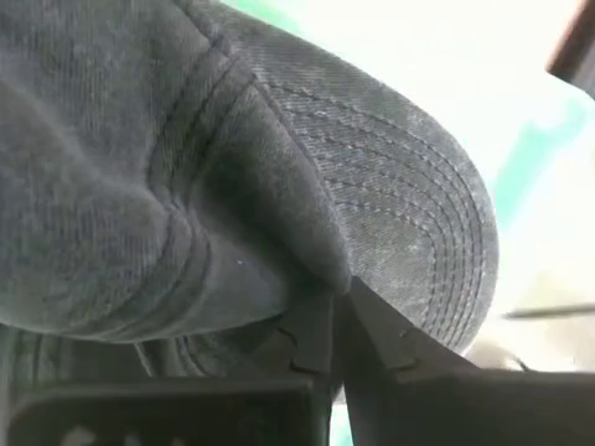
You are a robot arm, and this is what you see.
Operator: What depth would a depth sensor at the camera report for the point at (132, 319) in centimetres? Roughly is fine. Return JSON.
Robot: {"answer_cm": 8}
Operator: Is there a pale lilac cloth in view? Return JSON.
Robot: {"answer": false}
Operator: what depth is the point at (136, 139) at
(in centimetres) Roughly is fine. Return JSON.
Robot: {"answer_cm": 9}
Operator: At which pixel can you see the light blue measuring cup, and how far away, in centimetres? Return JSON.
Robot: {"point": null, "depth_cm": null}
Operator: Roughly how far is the point at (48, 129) from the stitched brim @ (434, 248) in the actual scene in centimetres? Roughly is fine. Return JSON.
Robot: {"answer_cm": 11}
